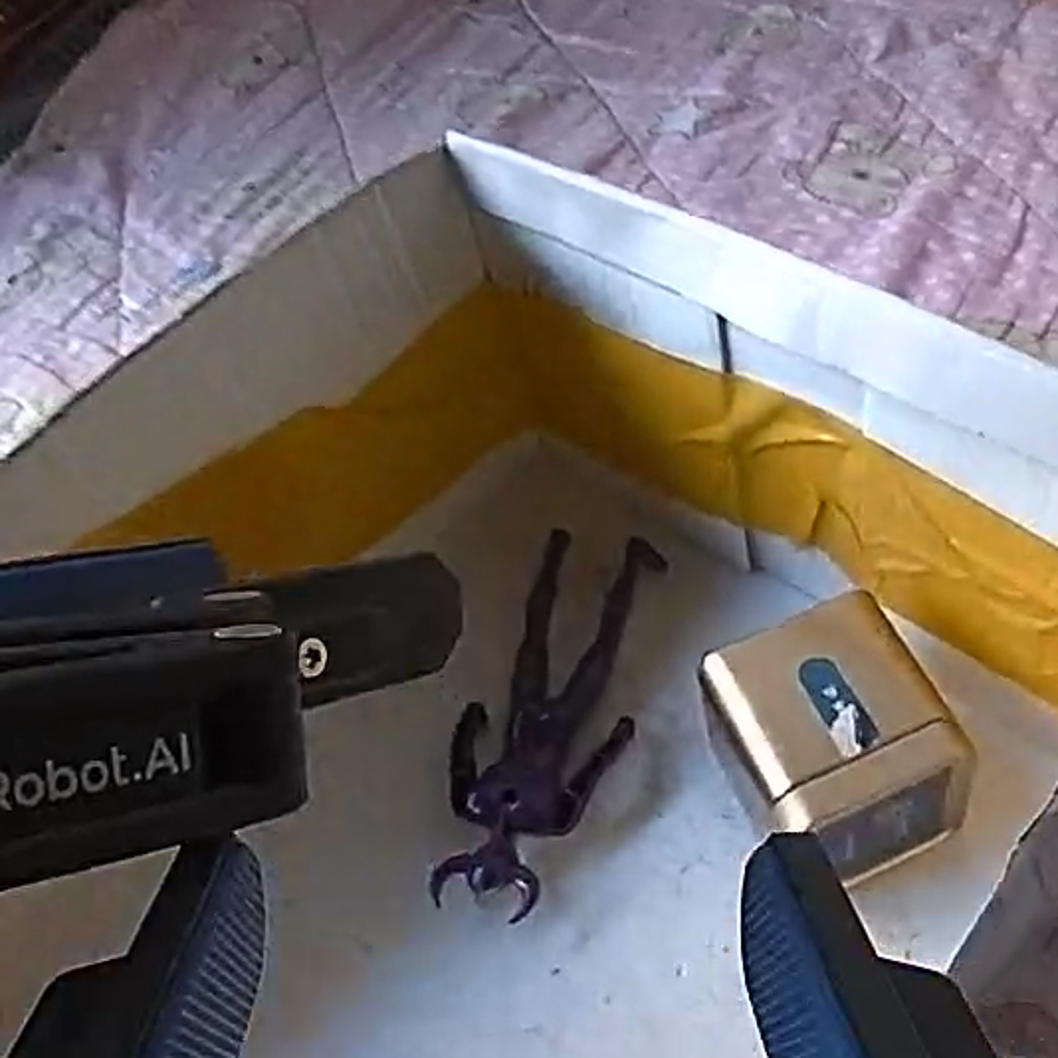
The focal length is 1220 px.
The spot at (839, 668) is 5 centimeters above the bed.
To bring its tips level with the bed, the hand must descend 16 centimeters.
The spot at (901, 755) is 5 centimeters above the bed.
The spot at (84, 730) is 20 centimeters above the bed.
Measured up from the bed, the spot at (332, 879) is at 0 centimeters.
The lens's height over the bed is 28 centimeters.
